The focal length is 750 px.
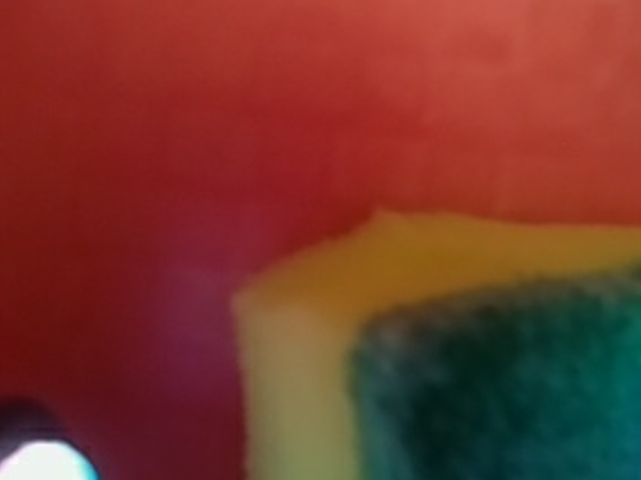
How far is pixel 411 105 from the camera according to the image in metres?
0.082

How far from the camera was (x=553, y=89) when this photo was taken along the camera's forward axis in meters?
0.081

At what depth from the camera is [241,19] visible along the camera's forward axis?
81 millimetres

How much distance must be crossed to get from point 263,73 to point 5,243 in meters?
0.035

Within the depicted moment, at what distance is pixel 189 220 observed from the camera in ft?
0.279

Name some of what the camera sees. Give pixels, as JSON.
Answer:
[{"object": "sponge", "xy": [488, 469]}]

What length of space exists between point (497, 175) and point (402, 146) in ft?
0.037

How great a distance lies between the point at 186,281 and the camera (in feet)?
0.281

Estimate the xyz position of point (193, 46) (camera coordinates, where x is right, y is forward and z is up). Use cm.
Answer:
(-1.4, 8.1, 2.1)

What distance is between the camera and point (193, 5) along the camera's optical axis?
81mm

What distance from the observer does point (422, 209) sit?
8.4cm

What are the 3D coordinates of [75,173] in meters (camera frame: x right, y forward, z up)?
(-0.027, 0.085, 0.007)

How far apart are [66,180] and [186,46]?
0.066 ft

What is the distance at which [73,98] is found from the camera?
0.083m
